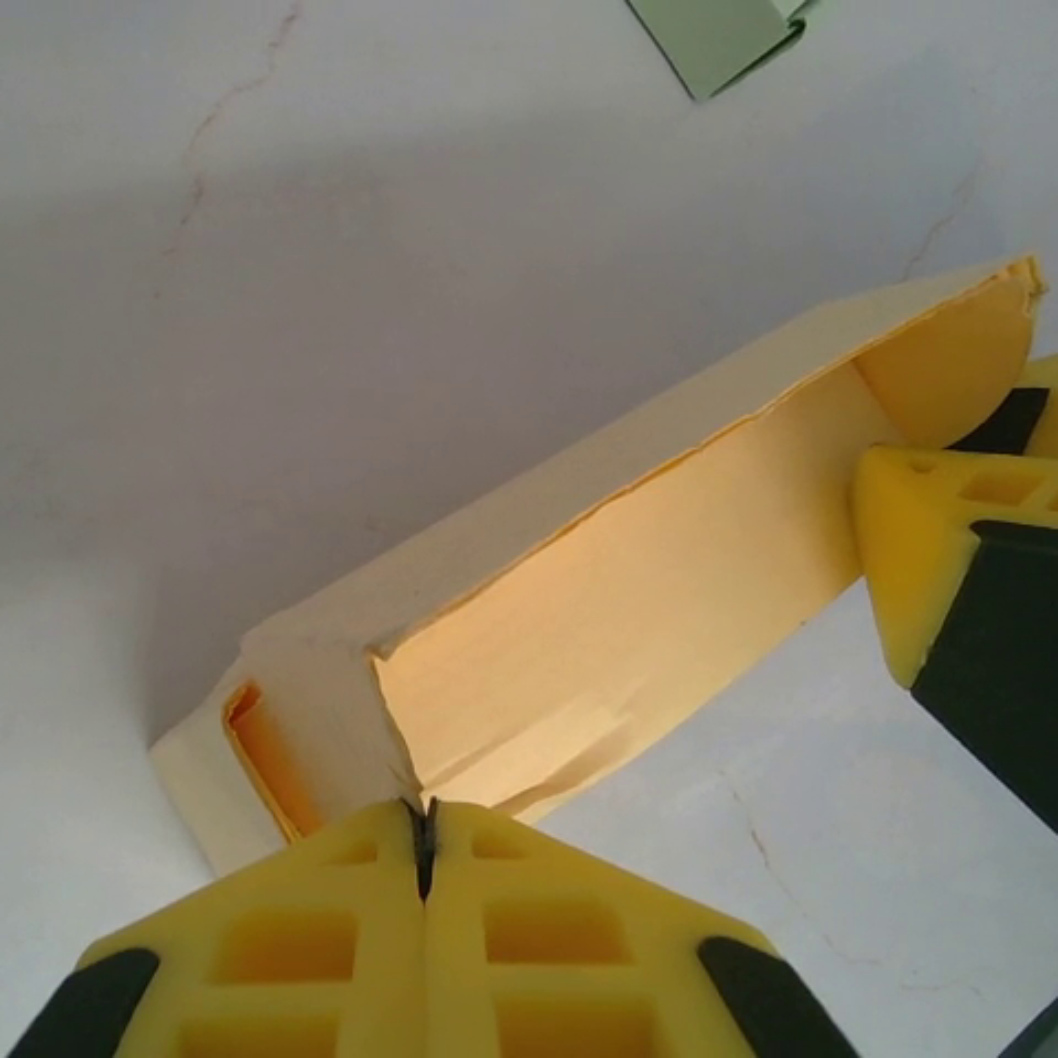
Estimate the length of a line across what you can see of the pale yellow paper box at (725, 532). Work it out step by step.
Actual span ≈ 18.7 cm
Edges: (197, 834), (1022, 363)
Span in pixels = √((1022 − 197)² + (834 − 363)²) = 950 px
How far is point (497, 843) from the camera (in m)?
0.081
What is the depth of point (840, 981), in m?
0.288
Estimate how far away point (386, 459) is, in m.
0.236
